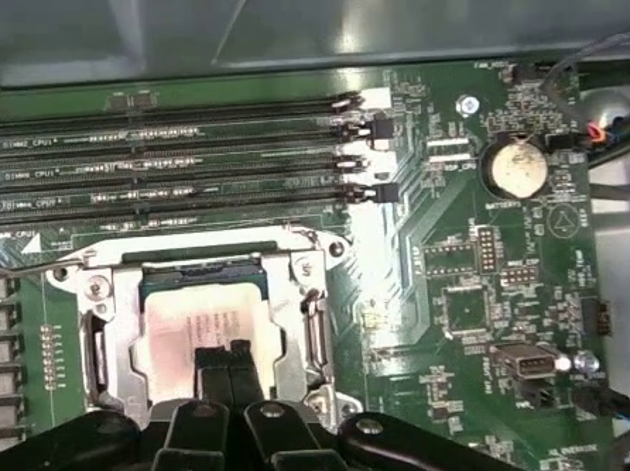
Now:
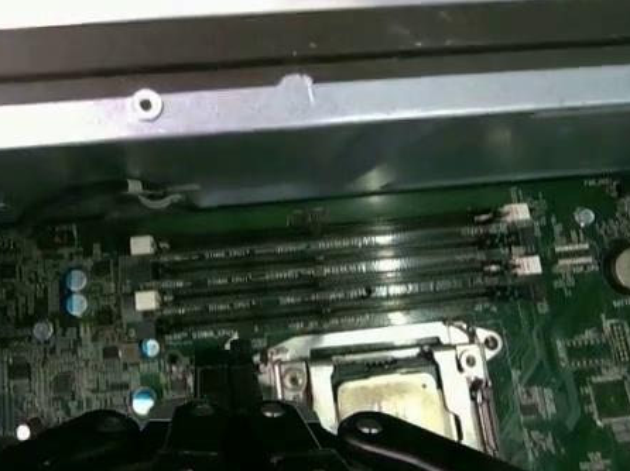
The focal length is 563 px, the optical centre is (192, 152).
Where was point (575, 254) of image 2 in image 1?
[451, 150]
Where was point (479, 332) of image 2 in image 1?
[324, 237]
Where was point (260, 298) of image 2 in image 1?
[68, 195]
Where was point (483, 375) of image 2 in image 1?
[320, 285]
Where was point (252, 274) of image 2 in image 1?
[59, 167]
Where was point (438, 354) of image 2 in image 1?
[267, 261]
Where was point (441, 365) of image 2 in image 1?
[269, 274]
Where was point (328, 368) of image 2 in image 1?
[136, 276]
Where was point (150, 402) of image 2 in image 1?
out of view
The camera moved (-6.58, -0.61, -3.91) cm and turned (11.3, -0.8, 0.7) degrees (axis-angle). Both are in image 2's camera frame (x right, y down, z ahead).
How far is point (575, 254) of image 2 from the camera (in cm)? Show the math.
Same point in image 1: (451, 150)
Lens distortion: too large to triangulate
Depth by eye ≈ 23.3 cm
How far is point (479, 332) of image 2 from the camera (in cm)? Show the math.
Same point in image 1: (324, 237)
Lens distortion: small
Without the rotation = (324, 237) rotated by (-11.3, 0.8, -0.7) degrees = (341, 354)
Disparity in x = 341 − 479 = -138 px
Pixels from centre = 341 − 192 = 149 px
Depth = (focal length × move right − pixels from centre × move ahead) / disparity = (563 × (-6.58) − 149 × (-3.91)) / (-138) = (-3704.54 − (-582.59)) / (-138) = -3121.95 / (-138) = 22.6 cm
